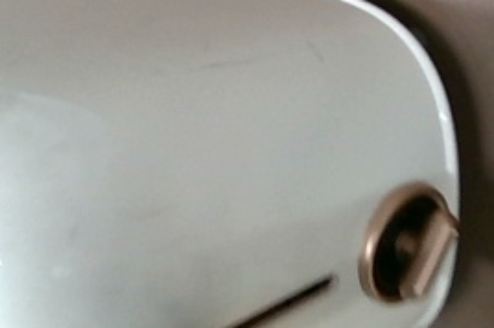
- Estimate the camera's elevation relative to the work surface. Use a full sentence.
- The camera is 192 millimetres above the work surface.
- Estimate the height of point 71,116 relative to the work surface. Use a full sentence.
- Relative to the work surface, the height of point 71,116 is 127 millimetres.
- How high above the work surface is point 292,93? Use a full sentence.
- Relative to the work surface, the height of point 292,93 is 69 millimetres.
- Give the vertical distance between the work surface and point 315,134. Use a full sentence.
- Relative to the work surface, the height of point 315,134 is 69 millimetres.
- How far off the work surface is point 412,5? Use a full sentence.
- Relative to the work surface, the height of point 412,5 is 0 millimetres.
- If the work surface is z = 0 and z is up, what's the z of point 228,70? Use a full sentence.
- Point 228,70 is 82 millimetres above the work surface.
